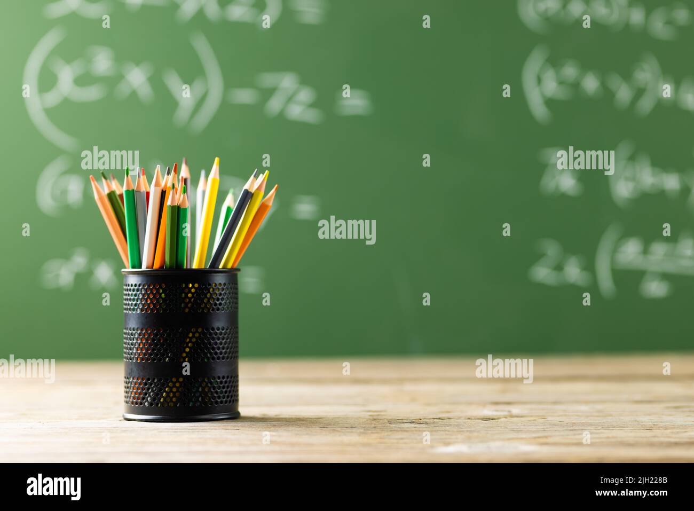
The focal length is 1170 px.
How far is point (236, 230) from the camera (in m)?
0.78
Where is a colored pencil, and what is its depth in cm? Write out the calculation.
Location: (187, 189)
Edges: (184, 158), (189, 266)
Size in the image = √((189 - 184)² + (266 - 158)²) = 108 px
True size ≈ 7.4 cm
Depth = focal length · true size / size in the image = 1170 · 7.4 / 108 = 80.2 cm
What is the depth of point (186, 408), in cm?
75.2
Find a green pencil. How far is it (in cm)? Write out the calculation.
Location: (131, 223)
Edges: (126, 168), (135, 267)
Size in the image = √((135 - 126)² + (267 - 168)²) = 99 px
True size ≈ 6.5 cm
Depth = focal length · true size / size in the image = 1170 · 6.5 / 99 = 76.8 cm
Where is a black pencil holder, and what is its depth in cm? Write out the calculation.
Location: (181, 345)
Edges: (180, 270), (181, 421)
Size in the image = √((181 - 180)² + (421 - 270)²) = 151 px
True size ≈ 9.8 cm
Depth = focal length · true size / size in the image = 1170 · 9.8 / 151 = 75.9 cm
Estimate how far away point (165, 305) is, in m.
0.76
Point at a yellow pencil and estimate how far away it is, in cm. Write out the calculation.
Location: (207, 217)
Edges: (198, 267), (218, 157)
Size in the image = √((218 - 198)² + (267 - 157)²) = 112 px
True size ≈ 7.4 cm
Depth = focal length · true size / size in the image = 1170 · 7.4 / 112 = 77.3 cm
